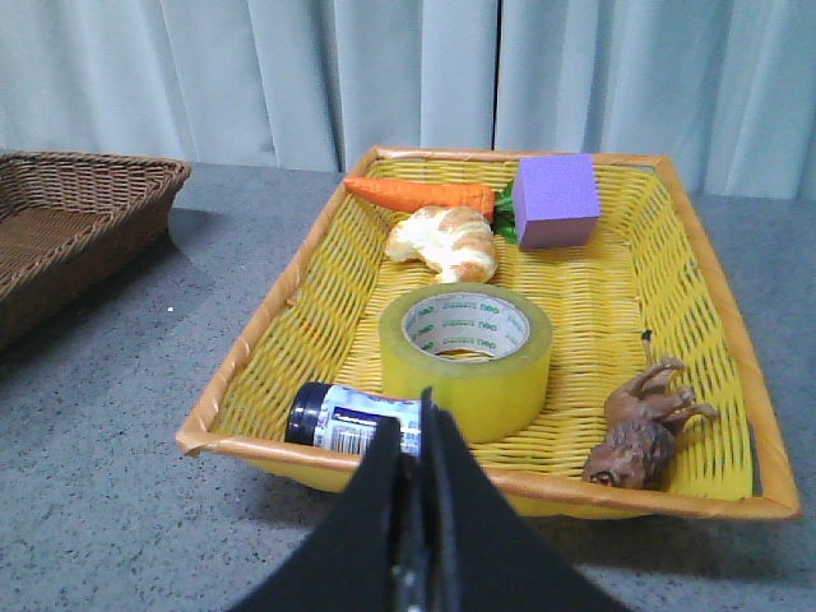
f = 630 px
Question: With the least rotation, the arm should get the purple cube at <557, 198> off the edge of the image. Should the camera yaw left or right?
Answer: left

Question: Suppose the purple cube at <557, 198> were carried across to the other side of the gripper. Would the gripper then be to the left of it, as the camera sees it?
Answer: no

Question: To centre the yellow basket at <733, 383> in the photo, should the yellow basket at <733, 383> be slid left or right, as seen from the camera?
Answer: left

